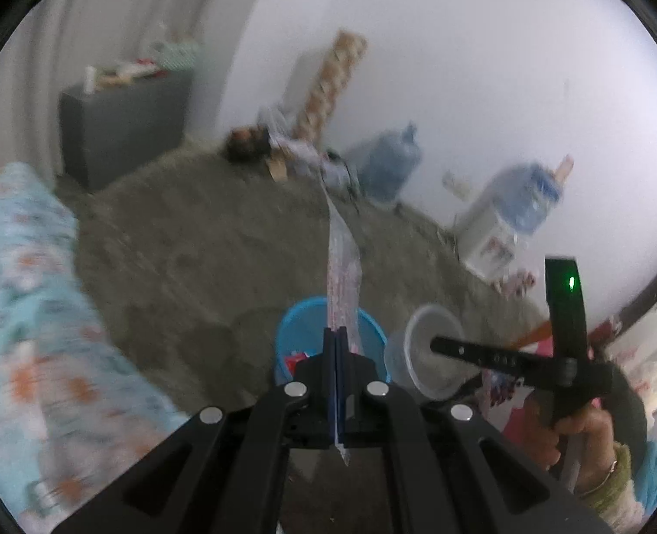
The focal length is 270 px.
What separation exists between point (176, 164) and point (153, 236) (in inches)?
18.59

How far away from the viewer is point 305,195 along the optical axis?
4.027 ft

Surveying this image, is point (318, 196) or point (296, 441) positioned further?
point (318, 196)

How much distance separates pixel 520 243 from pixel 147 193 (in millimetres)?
1839

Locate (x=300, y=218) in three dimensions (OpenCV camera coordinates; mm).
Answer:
(-119, -205, 1106)

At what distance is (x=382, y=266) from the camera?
1110 millimetres

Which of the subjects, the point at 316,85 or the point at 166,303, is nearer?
the point at 166,303

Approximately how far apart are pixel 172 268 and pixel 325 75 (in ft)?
3.84

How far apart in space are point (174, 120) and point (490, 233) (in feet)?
5.54

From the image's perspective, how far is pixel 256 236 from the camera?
0.94m

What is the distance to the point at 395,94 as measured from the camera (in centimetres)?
120.2

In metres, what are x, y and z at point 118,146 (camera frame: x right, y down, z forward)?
(-0.827, -0.480, 0.725)

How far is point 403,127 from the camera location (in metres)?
1.30

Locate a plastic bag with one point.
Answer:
(342,263)

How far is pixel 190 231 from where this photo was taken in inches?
32.93

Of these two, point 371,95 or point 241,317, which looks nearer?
point 241,317

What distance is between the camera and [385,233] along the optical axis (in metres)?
1.28

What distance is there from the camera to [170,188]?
923 millimetres

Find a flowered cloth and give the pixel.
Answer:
[40,328]
